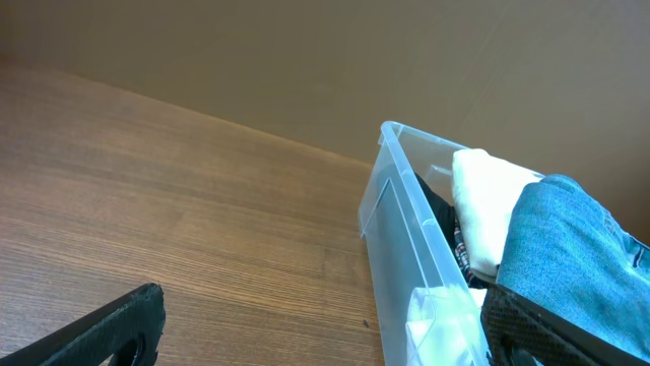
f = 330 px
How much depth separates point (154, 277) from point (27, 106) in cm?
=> It's 14 centimetres farther away.
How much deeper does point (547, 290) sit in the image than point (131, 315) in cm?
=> Point (547, 290) is 15 centimetres farther back.
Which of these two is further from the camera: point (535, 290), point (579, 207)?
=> Point (579, 207) is further away.
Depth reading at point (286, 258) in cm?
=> Point (286, 258) sits about 35 centimetres away.
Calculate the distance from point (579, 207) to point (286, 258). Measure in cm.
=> Around 27 centimetres.
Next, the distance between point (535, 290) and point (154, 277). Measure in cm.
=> 30 centimetres
